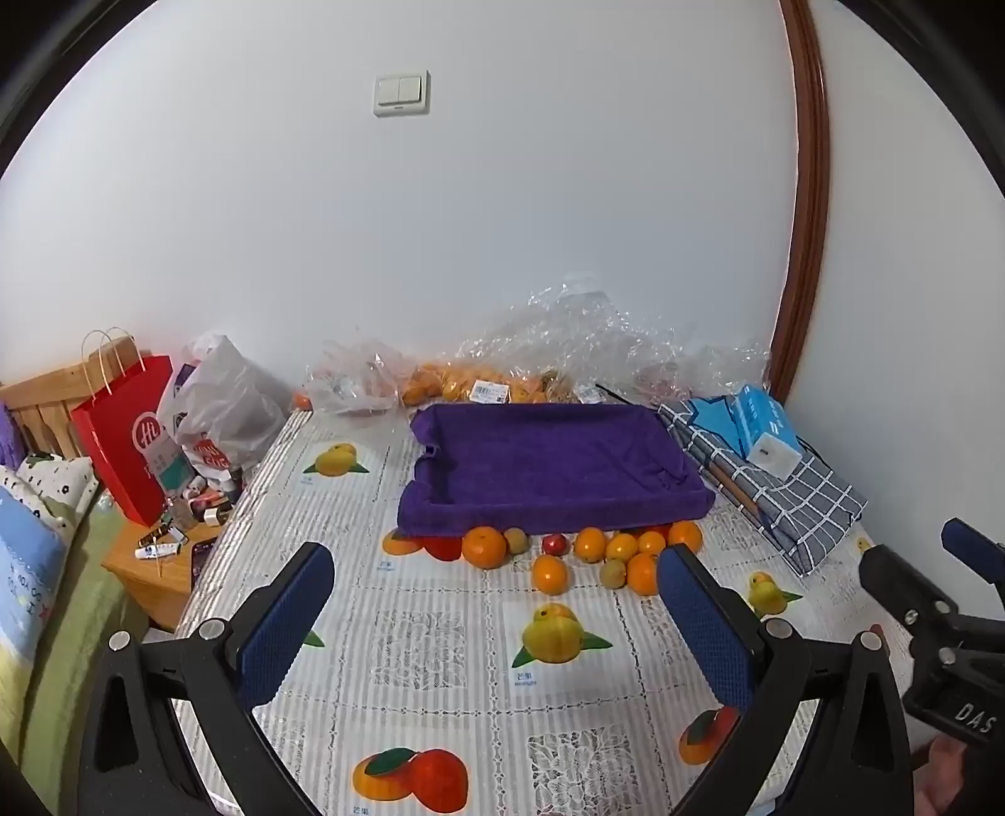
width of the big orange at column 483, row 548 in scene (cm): 4.4
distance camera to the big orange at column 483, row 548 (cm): 35.1
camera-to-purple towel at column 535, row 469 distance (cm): 48.6
